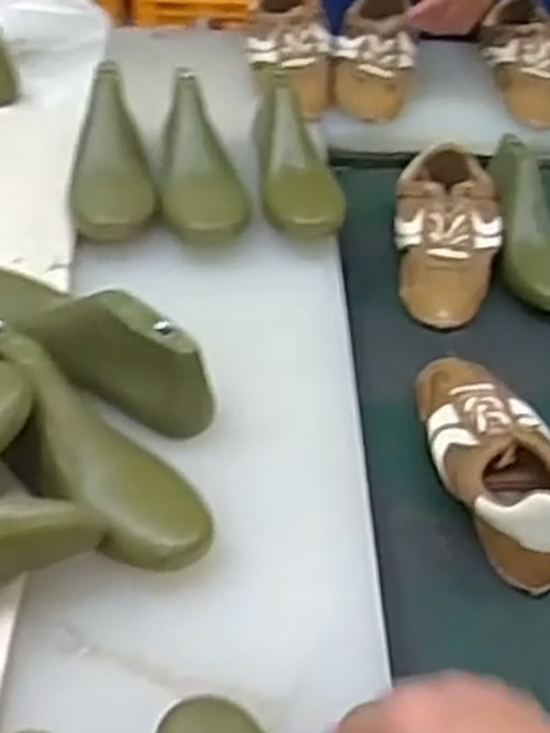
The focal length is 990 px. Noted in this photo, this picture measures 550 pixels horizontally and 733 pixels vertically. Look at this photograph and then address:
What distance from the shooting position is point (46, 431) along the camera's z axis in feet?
2.158

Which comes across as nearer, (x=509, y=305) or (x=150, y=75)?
(x=509, y=305)

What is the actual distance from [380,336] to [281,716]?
43.0 centimetres

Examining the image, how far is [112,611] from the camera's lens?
0.626 m

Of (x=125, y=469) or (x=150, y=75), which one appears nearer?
(x=125, y=469)

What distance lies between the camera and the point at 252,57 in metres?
1.175

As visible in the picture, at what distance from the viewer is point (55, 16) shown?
130.2 centimetres

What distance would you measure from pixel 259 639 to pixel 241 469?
14.6 cm

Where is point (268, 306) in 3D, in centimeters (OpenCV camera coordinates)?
(-0.3, -4.9, 85.1)

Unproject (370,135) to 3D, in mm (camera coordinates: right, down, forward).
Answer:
(108, -252, 1109)

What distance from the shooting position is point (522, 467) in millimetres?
718

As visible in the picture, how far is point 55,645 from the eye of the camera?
1.974 ft

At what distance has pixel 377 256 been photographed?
3.304 ft

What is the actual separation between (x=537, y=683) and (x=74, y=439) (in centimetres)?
34.5

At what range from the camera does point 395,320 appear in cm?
92.9

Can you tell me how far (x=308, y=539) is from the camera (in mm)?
668

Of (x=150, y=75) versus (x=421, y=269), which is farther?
(x=150, y=75)

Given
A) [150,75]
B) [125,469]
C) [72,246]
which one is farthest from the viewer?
[150,75]

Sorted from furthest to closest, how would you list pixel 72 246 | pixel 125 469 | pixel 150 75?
1. pixel 150 75
2. pixel 72 246
3. pixel 125 469

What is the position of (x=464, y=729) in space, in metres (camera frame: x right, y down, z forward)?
(0.070, 0.135, 0.353)

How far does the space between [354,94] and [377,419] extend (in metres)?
0.461

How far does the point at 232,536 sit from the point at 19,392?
0.165 metres

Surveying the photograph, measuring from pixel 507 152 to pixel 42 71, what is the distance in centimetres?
53.6
